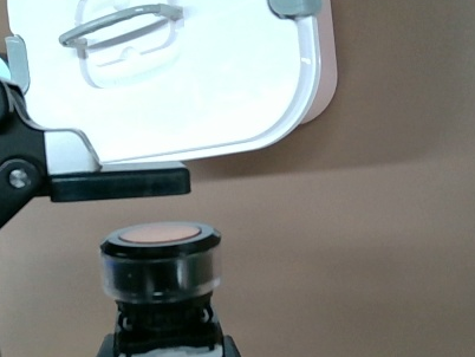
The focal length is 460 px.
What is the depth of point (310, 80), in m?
0.326
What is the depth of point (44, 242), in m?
0.738
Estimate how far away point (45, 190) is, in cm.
12.2
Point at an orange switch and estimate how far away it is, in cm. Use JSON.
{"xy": [164, 263], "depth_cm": 11.9}
